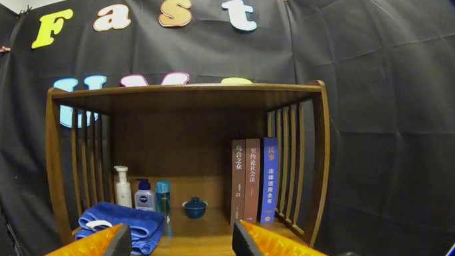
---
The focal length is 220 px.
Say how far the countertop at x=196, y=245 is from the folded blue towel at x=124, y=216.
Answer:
0.193 m
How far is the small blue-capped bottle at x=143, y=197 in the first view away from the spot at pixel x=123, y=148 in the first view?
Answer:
0.224 m
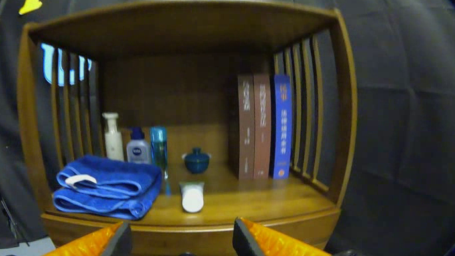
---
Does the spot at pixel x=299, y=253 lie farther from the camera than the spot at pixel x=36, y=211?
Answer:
no
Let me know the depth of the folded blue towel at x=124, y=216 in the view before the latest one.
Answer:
0.440 m
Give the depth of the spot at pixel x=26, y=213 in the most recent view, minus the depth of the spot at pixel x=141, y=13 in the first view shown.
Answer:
-0.480 m
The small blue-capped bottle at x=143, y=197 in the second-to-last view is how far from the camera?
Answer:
0.588 m
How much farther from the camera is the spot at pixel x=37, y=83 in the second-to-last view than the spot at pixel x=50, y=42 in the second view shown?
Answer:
0.722 m
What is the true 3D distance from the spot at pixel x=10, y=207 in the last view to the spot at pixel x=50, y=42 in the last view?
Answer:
1.303 m
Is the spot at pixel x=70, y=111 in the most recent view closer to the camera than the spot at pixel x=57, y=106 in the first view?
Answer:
no
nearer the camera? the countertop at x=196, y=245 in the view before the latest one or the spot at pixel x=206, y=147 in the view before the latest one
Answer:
the countertop at x=196, y=245 in the view before the latest one
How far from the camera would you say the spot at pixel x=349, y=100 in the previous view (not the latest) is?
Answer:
1.001 m
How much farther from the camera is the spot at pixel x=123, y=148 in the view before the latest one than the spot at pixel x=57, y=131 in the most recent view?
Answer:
0.302 m
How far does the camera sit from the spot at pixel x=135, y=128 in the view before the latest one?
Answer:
0.709 m
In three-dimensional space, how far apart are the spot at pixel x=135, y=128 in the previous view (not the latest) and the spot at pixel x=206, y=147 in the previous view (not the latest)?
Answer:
0.264 m
